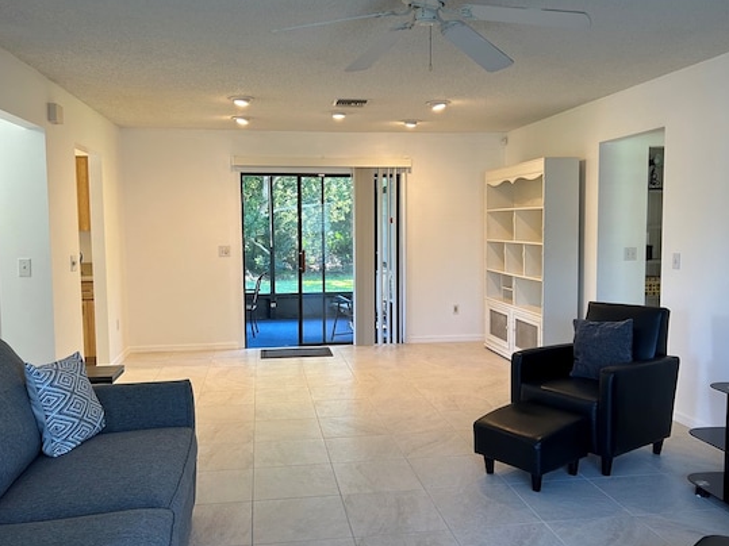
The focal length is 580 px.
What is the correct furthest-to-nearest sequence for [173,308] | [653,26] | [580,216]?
[173,308], [580,216], [653,26]

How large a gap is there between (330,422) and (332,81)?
239cm

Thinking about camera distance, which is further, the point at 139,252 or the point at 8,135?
the point at 139,252

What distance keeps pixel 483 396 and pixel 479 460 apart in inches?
51.6

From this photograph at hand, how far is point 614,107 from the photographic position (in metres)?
4.60

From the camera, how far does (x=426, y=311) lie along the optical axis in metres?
6.67

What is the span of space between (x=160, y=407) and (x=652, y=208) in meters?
4.95

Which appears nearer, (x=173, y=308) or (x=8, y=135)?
(x=8, y=135)

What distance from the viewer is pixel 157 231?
6.12 meters

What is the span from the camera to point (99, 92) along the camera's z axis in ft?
14.0

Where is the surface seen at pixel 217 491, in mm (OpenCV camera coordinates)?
(-763, 1128, 2960)

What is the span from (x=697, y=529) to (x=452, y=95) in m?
3.29

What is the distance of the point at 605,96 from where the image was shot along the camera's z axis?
4683mm

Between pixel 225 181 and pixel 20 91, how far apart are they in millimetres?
2825

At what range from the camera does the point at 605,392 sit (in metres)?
3.08

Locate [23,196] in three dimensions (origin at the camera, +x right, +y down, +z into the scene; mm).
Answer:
(-2260, -507, 3742)

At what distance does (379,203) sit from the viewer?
21.1 feet

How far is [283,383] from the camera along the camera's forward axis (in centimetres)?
500

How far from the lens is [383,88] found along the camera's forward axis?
4.29m

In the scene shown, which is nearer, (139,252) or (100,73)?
(100,73)

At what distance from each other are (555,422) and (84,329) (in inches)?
173

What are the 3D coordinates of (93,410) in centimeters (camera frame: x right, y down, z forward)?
(-118, 60, 247)

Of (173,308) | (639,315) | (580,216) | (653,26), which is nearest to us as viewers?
(653,26)
